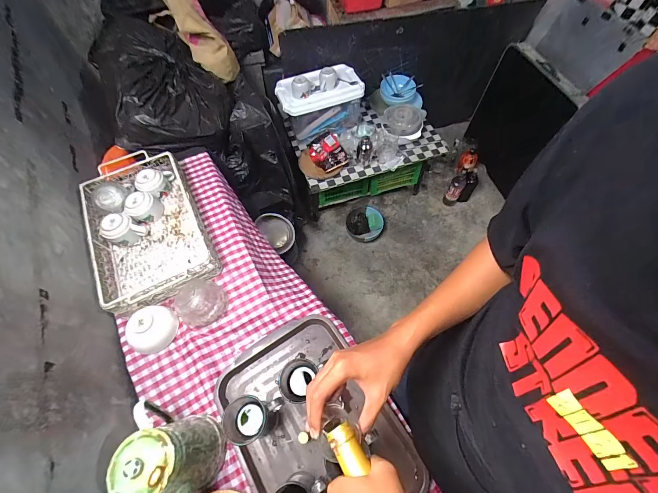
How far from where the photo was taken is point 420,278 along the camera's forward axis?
1.598 metres

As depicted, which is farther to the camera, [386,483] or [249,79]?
[249,79]

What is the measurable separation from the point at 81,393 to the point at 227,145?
83.5 centimetres

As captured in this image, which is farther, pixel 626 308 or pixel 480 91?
pixel 480 91

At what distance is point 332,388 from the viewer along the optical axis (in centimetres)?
32.8

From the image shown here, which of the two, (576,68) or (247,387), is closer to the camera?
(247,387)

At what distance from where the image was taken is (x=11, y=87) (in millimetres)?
773

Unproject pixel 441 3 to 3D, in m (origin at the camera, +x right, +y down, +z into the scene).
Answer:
(0.574, -1.240, 1.505)

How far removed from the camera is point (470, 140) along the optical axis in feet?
6.433

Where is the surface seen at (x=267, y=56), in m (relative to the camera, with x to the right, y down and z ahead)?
(-0.292, -0.910, 1.414)

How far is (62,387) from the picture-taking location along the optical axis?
50.3cm

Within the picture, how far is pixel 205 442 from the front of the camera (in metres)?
0.555

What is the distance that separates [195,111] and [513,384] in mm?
1103

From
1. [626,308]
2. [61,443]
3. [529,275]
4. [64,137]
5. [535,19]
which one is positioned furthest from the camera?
[535,19]

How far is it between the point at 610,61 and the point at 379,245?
1.276 meters

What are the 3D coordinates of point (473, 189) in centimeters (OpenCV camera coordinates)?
(87.2, -34.6, 177.4)

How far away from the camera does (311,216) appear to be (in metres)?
1.756

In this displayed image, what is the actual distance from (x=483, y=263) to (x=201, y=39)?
3.754ft

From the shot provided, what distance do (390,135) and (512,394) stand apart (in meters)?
1.297

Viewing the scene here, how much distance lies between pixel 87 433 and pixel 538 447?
665mm

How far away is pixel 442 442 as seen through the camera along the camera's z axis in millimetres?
440

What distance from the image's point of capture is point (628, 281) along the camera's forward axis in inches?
7.22

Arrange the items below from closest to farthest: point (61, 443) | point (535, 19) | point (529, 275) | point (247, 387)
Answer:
point (529, 275)
point (61, 443)
point (247, 387)
point (535, 19)
